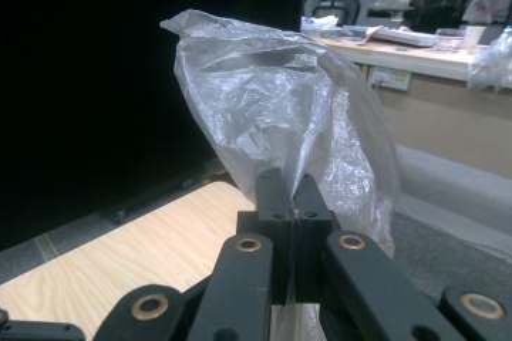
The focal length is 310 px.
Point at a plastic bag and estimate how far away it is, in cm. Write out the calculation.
Position in the image: (495, 64)
Opposite edges: (485, 87), (507, 30)
Span in the image = √((507 − 485)² + (87 − 30)²) = 61 px
Real span ≈ 22.7 cm
Distance = focal length × real span / span in the image = 310 × 22.7 / 61 = 115.4 cm
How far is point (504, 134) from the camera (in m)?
1.191
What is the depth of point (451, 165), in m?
1.987
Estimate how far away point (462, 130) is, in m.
1.295
